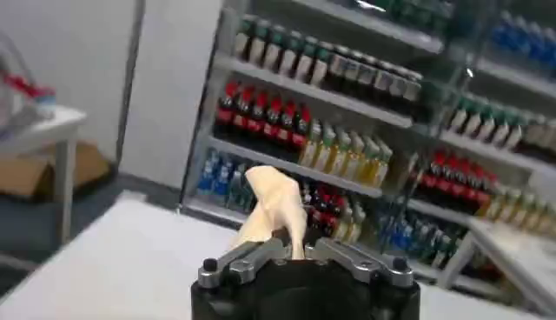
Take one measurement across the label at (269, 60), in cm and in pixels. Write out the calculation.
Actual size ≈ 10.9 cm
Edges: (267, 69), (275, 44)
Size in the image = √((275 − 267)² + (69 − 44)²) = 26 px
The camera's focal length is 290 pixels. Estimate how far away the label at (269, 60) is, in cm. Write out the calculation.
Depth = focal length × actual size / size in the image = 290 × 10.9 / 26 = 121.6 cm
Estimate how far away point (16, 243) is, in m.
1.309
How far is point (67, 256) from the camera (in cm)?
42.3
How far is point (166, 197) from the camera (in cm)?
200.1
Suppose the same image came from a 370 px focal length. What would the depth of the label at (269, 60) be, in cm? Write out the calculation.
Depth = focal length × actual size / size in the image = 370 × 10.9 / 26 = 155.1 cm
